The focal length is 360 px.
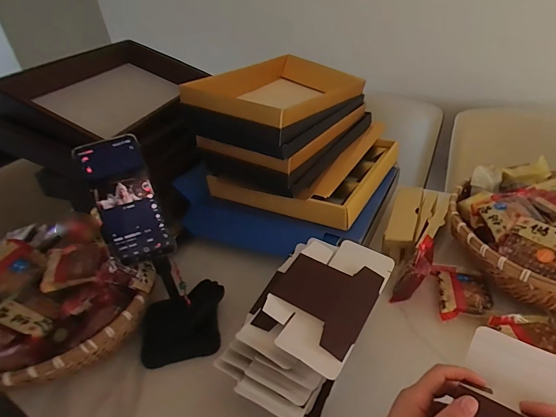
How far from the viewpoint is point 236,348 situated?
0.474 metres

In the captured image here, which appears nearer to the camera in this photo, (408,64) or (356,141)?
(356,141)

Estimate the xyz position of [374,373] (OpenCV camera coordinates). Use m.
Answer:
(0.151, 0.259, 0.564)

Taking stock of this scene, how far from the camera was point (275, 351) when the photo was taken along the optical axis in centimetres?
44.4

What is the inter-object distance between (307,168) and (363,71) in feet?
4.025

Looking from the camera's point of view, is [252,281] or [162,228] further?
[252,281]

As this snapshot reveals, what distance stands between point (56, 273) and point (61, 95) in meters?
0.503

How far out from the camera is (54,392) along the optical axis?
1.812ft

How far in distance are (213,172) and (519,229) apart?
56.8cm

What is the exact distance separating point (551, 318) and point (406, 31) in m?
1.395

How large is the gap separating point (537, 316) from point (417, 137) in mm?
700

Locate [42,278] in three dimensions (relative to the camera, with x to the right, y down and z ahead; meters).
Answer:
(-0.366, 0.109, 0.558)

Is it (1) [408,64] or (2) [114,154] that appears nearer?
(2) [114,154]

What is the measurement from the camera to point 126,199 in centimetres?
45.5

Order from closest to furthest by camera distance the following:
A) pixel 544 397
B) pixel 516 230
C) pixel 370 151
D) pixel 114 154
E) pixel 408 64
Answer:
pixel 544 397
pixel 114 154
pixel 516 230
pixel 370 151
pixel 408 64

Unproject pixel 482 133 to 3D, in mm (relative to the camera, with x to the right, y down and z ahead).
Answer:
(564, -206, 987)

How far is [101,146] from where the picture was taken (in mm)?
423

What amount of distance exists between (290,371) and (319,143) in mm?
432

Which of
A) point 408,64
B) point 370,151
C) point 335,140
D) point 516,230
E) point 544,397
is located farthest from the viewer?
point 408,64

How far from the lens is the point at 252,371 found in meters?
0.455

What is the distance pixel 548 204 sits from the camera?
1.880 ft

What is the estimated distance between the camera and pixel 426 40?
1552mm

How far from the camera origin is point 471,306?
558 millimetres
